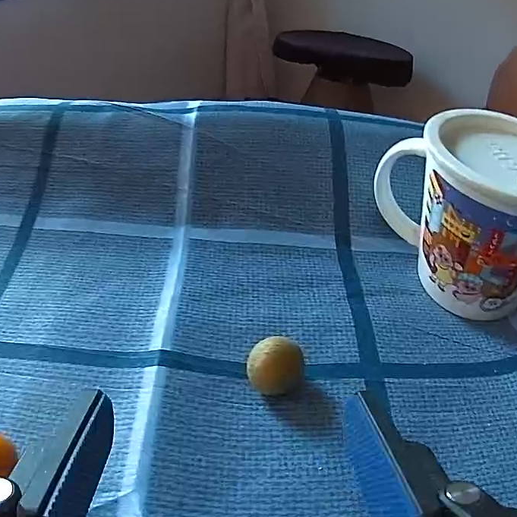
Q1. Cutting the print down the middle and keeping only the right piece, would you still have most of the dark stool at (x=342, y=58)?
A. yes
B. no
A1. A

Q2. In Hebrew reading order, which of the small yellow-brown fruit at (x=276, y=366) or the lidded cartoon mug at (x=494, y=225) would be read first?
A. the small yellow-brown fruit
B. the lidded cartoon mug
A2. B

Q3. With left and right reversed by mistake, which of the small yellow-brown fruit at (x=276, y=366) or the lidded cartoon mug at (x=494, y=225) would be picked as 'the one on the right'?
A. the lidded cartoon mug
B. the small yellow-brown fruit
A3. B

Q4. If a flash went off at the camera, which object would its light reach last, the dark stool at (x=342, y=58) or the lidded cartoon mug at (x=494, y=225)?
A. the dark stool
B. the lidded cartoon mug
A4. A

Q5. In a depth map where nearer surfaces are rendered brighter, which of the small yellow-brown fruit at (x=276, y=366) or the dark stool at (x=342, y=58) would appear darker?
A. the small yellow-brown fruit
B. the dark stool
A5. B

